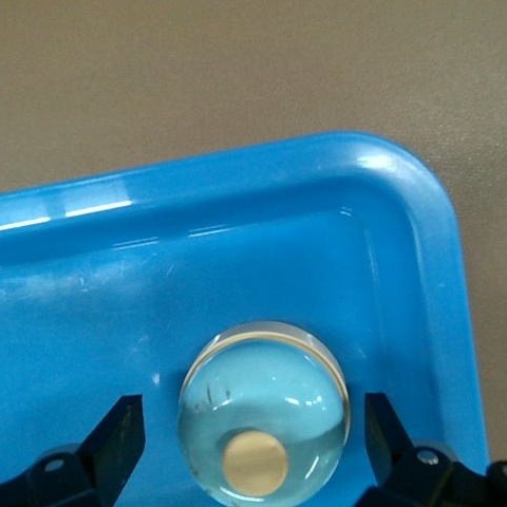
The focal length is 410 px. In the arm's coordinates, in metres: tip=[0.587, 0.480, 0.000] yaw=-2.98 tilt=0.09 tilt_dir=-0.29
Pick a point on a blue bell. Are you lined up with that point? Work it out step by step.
Blue bell: at (264, 407)
Where the gripper would land: (253, 403)
Gap right in the image ≈ 0.008 m
Gap up in the image ≈ 0.014 m
Image right, in the arm's axes = (cos(yaw), sin(yaw)) = (cos(-2.98), sin(-2.98)) = (-0.987, -0.161)
Image up, in the arm's axes = (-sin(yaw), cos(yaw)) = (0.161, -0.987)
Move = gap right · image right + gap up · image up = 0.008 · (-0.987, -0.161) + 0.014 · (0.161, -0.987) = (-0.006, -0.015) m
Goal = tip + move = (0.587, 0.480) + (-0.006, -0.015) = (0.581, 0.465) m
Distance to move = √((-0.006)² + (-0.015)²) = 0.016 m
Lined up (within 0.02 m)? 0.016 < 0.02, so yes
